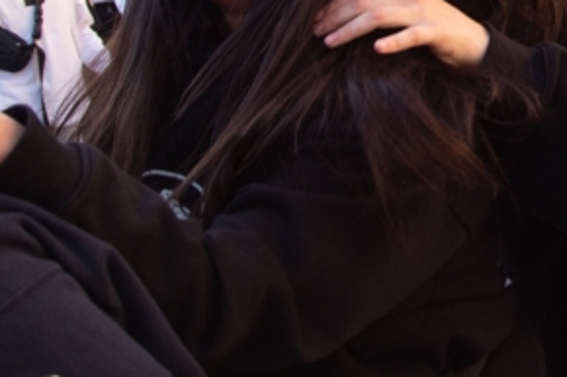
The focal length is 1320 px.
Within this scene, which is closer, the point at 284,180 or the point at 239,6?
the point at 284,180

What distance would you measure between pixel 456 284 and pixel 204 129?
412 mm

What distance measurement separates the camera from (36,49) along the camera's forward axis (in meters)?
6.04

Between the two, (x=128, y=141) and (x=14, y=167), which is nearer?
(x=14, y=167)

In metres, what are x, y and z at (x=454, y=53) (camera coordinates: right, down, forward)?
(0.22, -0.17, 1.68)

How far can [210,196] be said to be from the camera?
5.55ft

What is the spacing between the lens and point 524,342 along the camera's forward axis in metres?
1.98

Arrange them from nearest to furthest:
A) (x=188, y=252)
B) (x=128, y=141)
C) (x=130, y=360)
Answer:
(x=130, y=360) → (x=188, y=252) → (x=128, y=141)

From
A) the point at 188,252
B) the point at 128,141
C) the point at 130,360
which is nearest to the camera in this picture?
the point at 130,360

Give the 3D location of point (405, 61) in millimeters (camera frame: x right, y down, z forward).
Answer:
(154, -160, 1660)

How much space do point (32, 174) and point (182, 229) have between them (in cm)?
21

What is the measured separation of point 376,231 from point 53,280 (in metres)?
0.55

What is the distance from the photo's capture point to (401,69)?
1.64m

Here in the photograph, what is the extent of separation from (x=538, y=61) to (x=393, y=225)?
1.07 feet

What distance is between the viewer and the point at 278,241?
1540 mm

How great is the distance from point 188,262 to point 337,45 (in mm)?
390

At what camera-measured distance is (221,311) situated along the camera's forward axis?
1.46 m

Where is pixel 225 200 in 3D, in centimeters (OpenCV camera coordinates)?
(-7, 1, 171)

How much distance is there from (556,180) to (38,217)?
760 millimetres

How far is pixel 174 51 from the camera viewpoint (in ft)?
6.75

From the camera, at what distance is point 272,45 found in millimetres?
1739

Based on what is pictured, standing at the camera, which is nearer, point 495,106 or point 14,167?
point 14,167

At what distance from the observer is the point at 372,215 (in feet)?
5.19
